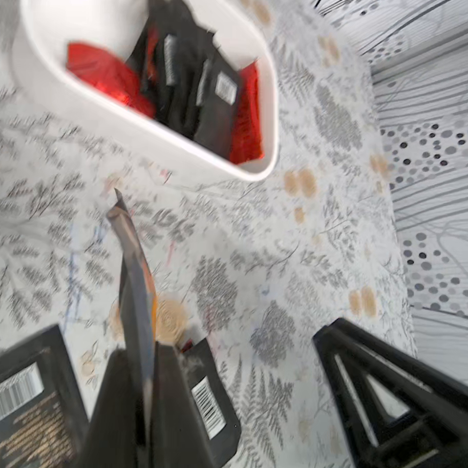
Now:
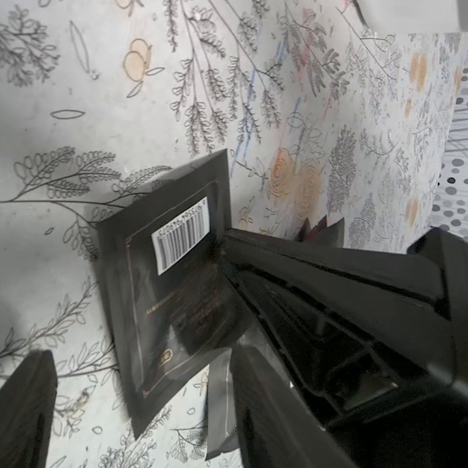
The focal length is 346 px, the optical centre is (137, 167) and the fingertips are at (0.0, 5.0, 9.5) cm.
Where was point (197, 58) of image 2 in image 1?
[12, 264]
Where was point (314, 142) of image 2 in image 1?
[163, 281]
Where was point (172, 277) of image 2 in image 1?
[0, 431]
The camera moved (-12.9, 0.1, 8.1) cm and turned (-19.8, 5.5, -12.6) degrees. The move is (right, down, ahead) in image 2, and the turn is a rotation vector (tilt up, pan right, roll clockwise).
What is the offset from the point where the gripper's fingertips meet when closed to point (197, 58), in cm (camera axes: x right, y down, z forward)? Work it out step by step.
Same point in image 1: (12, 264)
Lens distortion: small
Without the rotation = (12, 264) rotated by (19.8, -5.5, 12.6) degrees = (-29, 111)
Parallax in x = -29 - 197 = -226 px
Pixels from centre = -29 - 137 = -166 px
Depth = (focal length · move right - pixels from centre · move ahead) / parallax = (346 · (-12.9) - (-166) · 8.1) / (-226) = (-4463.4 - (-1344.6)) / (-226) = -3118.8 / (-226) = 13.8 cm
Right of the camera ≈ 2.4 cm
Down from the camera ≈ -4.1 cm
Offset = (right, down, depth) - fingertips = (2.4, -4.1, 13.8) - (0.0, 5.0, 9.5) = (2.4, -9.1, 4.3) cm
Would closing now pinch that exact spot? no
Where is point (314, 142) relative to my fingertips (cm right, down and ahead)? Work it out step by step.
Same point in image 1: (163, 281)
Lens distortion: small
Without the rotation = (163, 281) rotated by (19.8, -5.5, 12.6) degrees = (118, 158)
Parallax in x = 118 - 314 = -196 px
Pixels from centre = 118 - 137 = -19 px
Depth = (focal length · move right - pixels from centre · move ahead) / parallax = (346 · (-12.9) - (-19) · 8.1) / (-196) = (-4463.4 - (-153.9)) / (-196) = -4309.5 / (-196) = 22.0 cm
Right of the camera = (x - centre x) · depth / focal length = (314 - 137) · 22.0 / 346 = 11.3 cm
Down from the camera = (y - centre y) · depth / focal length = (142 - 167) · 22.0 / 346 = -1.6 cm
Offset = (right, down, depth) - fingertips = (11.3, -1.6, 22.0) - (0.0, 5.0, 9.5) = (11.3, -6.6, 12.5) cm
Would closing now pinch that exact spot? no
